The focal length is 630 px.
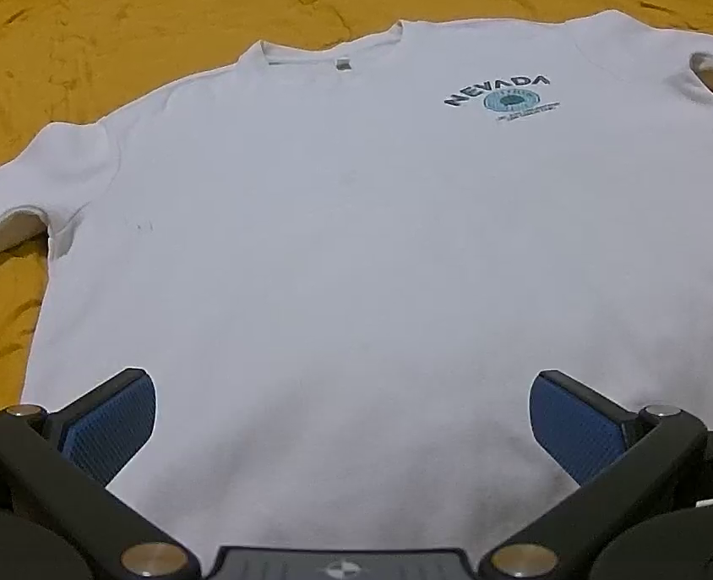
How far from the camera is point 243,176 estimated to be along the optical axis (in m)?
0.463

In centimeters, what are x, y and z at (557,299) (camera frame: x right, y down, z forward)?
(10.6, 0.6, 32.2)

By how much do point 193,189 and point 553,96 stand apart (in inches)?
12.29

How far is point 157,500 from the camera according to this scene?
0.252m

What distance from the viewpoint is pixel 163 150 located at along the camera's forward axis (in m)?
0.510

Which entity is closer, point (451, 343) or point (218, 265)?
point (451, 343)

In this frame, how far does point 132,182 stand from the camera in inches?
18.63

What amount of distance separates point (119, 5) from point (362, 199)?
0.749m

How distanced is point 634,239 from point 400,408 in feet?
0.600

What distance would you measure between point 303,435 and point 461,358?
0.082m

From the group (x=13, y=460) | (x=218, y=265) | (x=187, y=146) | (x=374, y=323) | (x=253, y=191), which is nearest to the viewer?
(x=13, y=460)

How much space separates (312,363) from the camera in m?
0.301

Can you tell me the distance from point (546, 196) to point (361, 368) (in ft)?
0.606

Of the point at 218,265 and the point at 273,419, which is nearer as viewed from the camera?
the point at 273,419

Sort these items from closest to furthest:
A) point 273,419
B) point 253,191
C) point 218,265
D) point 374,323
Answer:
point 273,419 → point 374,323 → point 218,265 → point 253,191

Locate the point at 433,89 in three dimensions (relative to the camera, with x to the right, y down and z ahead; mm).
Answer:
(72, -182, 554)

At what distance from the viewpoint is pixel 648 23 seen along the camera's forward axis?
0.630 meters

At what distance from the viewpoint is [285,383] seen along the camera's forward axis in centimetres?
29.2

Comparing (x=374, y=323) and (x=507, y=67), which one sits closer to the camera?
(x=374, y=323)

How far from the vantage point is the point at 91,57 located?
724 millimetres

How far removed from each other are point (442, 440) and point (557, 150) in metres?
0.264

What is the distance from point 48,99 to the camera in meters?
0.630

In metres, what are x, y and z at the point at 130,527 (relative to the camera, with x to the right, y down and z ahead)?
(-0.027, 0.030, 0.070)
